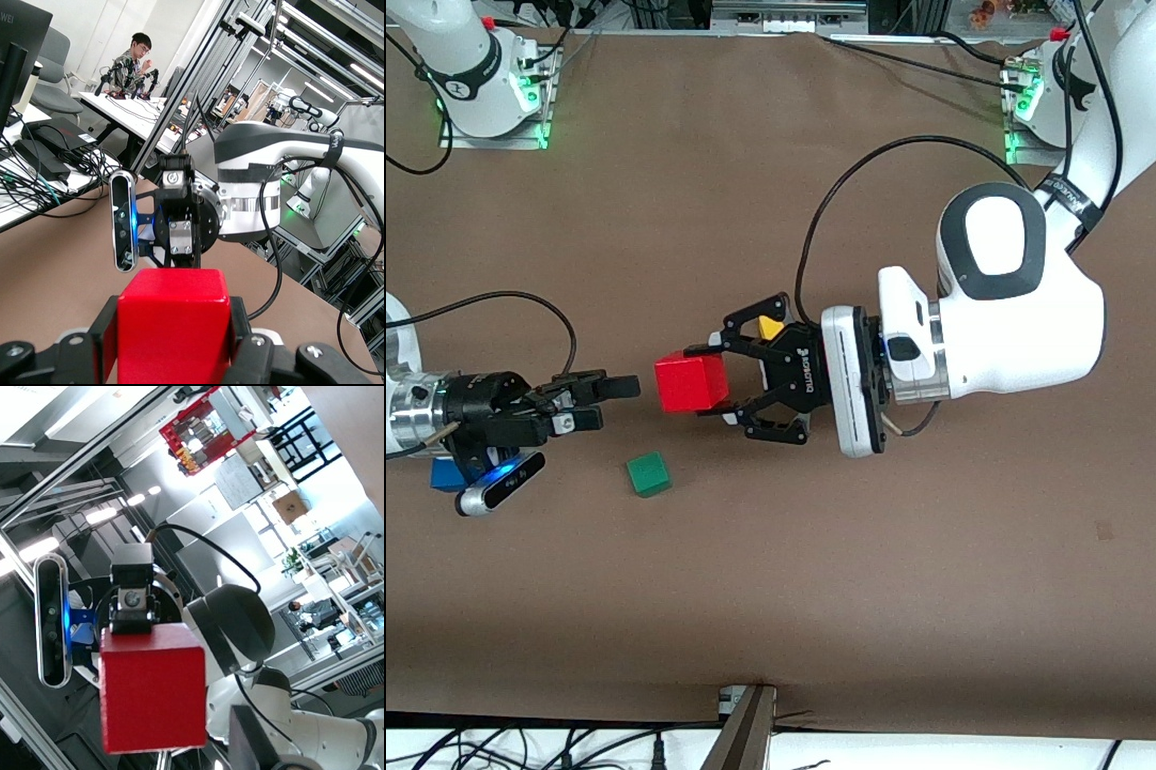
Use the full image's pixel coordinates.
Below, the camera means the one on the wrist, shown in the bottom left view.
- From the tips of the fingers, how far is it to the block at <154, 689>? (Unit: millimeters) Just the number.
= 21
